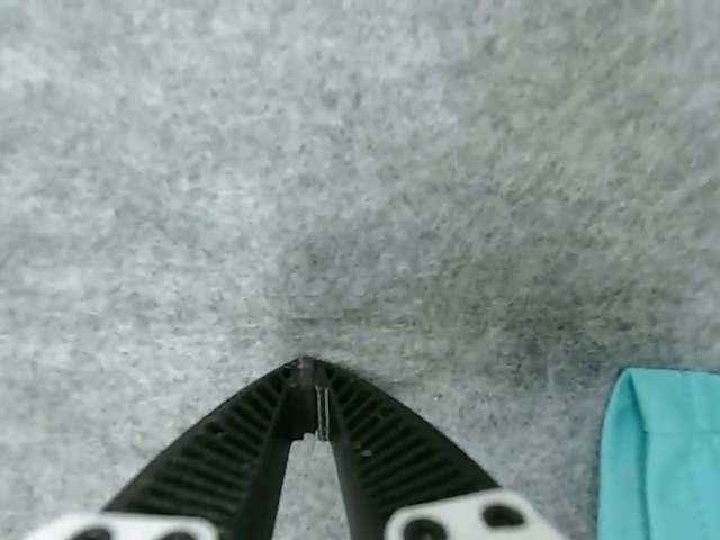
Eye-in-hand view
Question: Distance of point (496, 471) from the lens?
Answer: Roughly 13.0 cm.

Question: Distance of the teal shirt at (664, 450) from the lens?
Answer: Roughly 11.7 cm.

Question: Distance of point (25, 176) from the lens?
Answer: Roughly 10.5 cm.

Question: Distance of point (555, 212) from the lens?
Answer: Roughly 10.6 cm.

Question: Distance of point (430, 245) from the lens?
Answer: Roughly 10.9 cm.

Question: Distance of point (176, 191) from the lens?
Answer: Roughly 10.6 cm.

